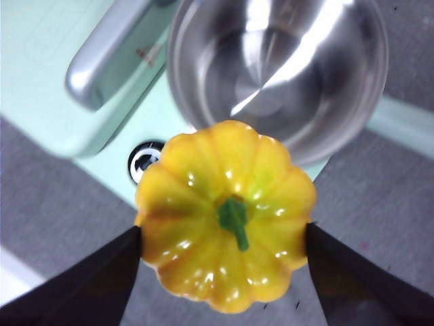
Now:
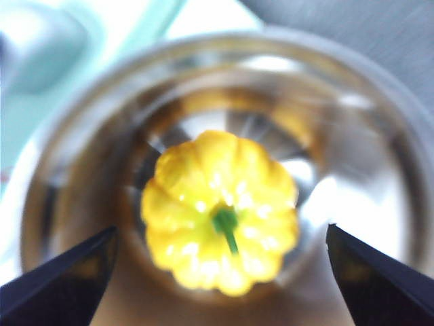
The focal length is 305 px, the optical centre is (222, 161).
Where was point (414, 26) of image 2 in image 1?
out of view
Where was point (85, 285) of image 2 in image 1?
on the gripper
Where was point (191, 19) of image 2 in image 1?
out of view
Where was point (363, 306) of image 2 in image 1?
on the gripper
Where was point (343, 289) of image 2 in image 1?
on the gripper
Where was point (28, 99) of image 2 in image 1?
[159, 9]
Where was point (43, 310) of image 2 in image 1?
on the gripper
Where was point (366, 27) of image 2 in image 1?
out of view
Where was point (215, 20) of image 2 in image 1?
out of view
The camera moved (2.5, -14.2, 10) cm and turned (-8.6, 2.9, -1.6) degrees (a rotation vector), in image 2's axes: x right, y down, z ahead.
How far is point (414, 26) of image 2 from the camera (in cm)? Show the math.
Match in image 1: out of view, so can't triangulate
Estimated depth ≈ 22.9 cm
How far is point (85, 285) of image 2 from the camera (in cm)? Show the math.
Match in image 1: it moves with the camera, so can't triangulate
Estimated depth ≈ 9.8 cm
